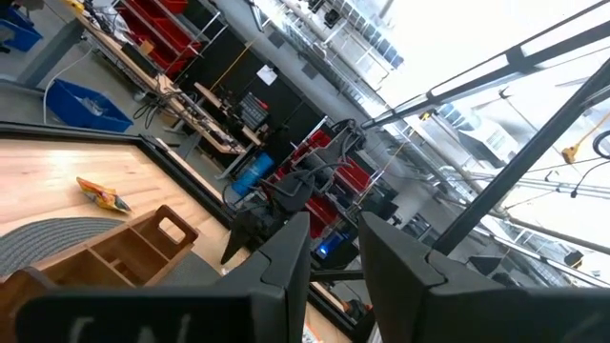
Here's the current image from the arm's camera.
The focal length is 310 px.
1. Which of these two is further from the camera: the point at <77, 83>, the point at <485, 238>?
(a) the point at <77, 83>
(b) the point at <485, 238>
(b) the point at <485, 238>
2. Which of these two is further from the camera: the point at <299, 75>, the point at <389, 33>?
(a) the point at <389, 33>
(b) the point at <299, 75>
(b) the point at <299, 75>
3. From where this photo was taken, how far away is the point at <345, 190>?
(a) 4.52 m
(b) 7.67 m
(a) 4.52 m
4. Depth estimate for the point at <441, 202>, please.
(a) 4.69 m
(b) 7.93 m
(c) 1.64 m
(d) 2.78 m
(a) 4.69 m
